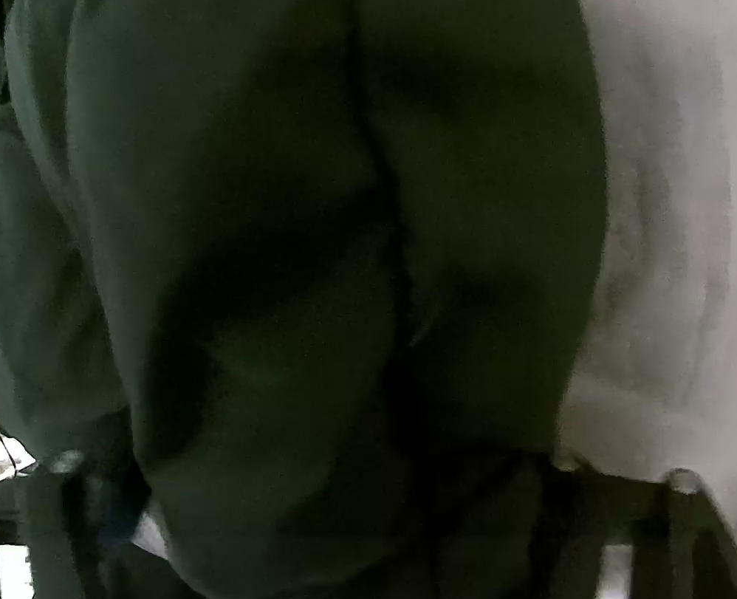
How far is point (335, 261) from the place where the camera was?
0.074 m

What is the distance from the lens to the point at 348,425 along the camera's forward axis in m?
0.077

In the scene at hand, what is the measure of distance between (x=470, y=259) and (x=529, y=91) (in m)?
0.028

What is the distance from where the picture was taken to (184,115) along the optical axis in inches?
2.44

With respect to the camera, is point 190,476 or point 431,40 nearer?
point 431,40

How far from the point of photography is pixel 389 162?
70mm

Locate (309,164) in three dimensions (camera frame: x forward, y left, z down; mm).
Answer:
(67, 9, -21)

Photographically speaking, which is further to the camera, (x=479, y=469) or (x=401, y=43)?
(x=479, y=469)

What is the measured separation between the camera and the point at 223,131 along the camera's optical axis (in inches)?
2.44

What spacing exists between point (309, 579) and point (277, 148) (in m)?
0.081

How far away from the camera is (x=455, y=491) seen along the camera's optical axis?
0.082m

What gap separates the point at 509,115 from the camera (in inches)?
2.44

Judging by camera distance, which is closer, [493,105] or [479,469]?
[493,105]

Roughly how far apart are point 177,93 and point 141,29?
15 mm

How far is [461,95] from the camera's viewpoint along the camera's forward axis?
0.204 ft

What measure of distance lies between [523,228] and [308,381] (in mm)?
43

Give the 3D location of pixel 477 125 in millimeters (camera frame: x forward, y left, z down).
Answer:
(63, -17, -26)

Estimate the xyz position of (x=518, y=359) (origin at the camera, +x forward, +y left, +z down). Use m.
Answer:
(0.077, -0.027, 0.011)

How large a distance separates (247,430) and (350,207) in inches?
1.70

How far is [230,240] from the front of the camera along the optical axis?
0.231 ft

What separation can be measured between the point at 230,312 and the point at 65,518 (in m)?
0.052
